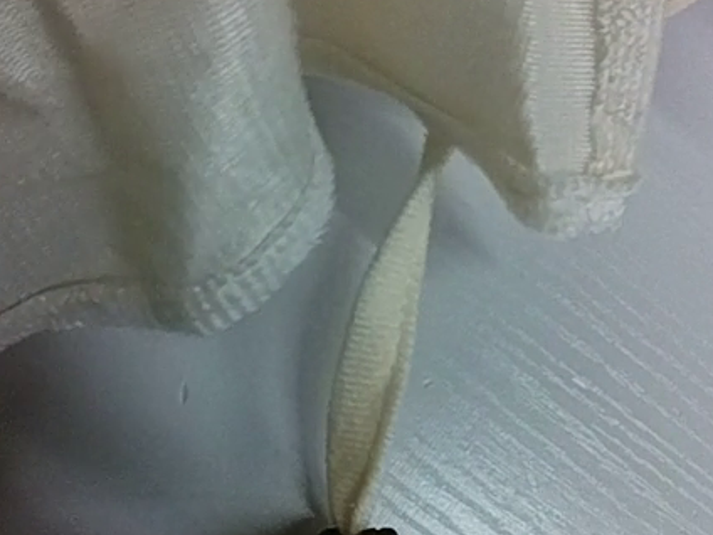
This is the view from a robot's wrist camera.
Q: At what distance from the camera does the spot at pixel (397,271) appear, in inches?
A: Looks like 4.6in.
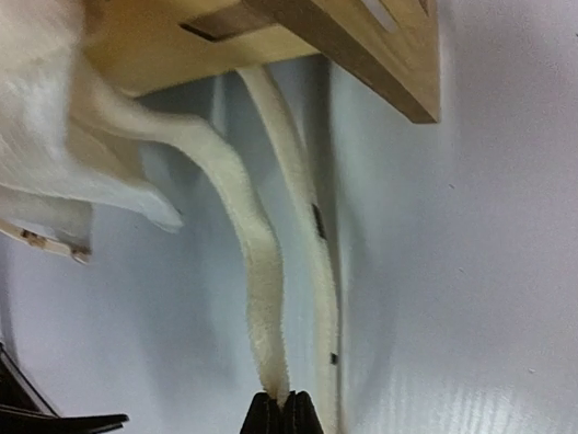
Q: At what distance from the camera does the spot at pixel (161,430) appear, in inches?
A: Looks like 8.6in.
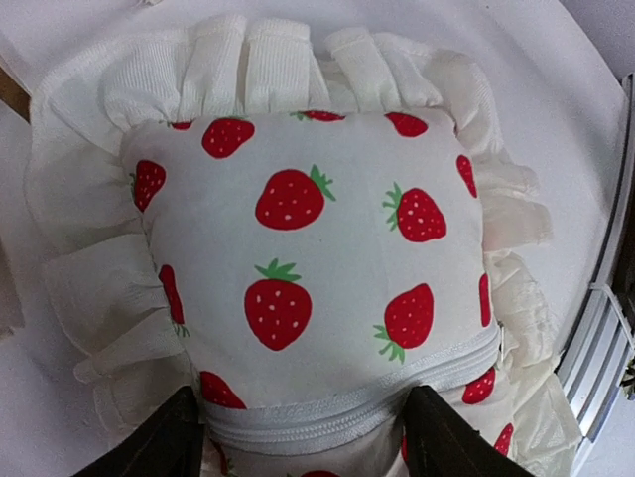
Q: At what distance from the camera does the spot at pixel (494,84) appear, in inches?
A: Looks like 6.8in.
